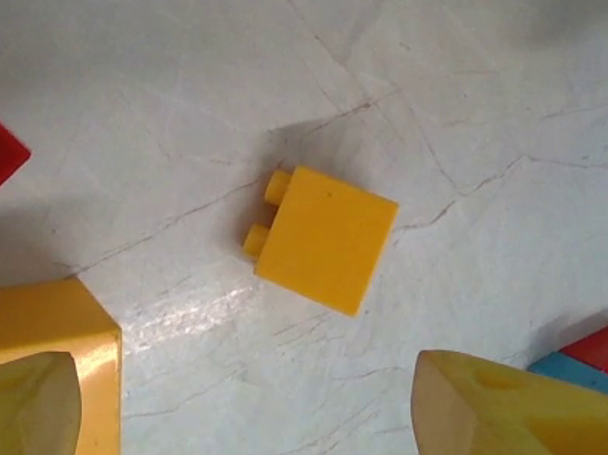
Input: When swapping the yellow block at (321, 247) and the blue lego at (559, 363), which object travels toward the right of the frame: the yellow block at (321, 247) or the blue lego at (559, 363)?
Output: the yellow block
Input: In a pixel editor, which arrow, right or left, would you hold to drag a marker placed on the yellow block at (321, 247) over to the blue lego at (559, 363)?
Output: right
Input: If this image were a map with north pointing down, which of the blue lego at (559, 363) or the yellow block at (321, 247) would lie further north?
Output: the blue lego
